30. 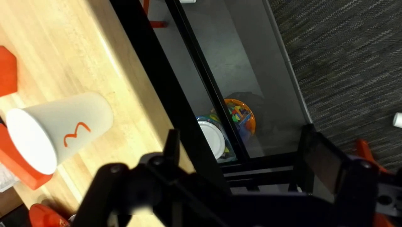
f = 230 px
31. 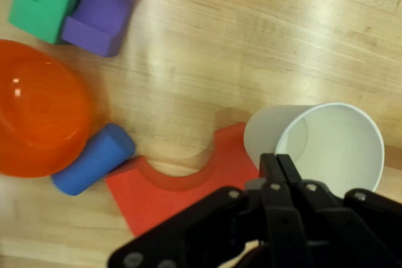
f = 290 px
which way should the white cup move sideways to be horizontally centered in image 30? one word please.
right
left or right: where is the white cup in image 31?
right
